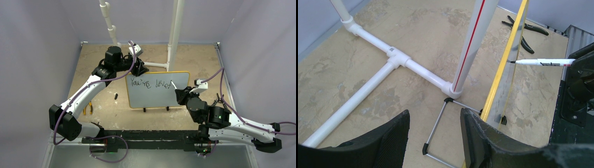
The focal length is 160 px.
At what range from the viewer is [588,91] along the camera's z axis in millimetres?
436

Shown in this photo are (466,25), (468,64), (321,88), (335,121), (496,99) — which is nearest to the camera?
(496,99)

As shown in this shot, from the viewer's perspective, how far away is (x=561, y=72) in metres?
0.528

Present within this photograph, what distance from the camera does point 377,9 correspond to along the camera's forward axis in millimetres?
563

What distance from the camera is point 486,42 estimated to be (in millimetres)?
547

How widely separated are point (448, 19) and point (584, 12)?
1.576 ft

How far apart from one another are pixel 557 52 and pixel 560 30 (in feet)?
0.501

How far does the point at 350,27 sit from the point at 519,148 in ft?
1.817

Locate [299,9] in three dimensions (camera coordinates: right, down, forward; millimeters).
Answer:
(-389, -198, 431)

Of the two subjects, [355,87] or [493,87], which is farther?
[355,87]

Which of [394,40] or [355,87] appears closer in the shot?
[355,87]

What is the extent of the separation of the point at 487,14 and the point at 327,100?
43.2 centimetres

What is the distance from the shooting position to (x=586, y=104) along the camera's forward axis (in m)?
0.470

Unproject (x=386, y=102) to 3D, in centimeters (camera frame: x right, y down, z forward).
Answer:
(-15.4, 4.7, 42.4)

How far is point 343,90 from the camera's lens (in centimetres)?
42.6

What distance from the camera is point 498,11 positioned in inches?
24.53

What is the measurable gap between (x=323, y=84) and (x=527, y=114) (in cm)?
56.0

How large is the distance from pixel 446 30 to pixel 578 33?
1.636ft

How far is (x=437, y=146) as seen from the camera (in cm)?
39.1

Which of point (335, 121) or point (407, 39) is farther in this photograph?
point (407, 39)

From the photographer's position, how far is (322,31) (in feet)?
1.659

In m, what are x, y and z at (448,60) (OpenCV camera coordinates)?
(0.008, -0.071, 0.501)

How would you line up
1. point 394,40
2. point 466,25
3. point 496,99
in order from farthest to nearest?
1. point 466,25
2. point 394,40
3. point 496,99
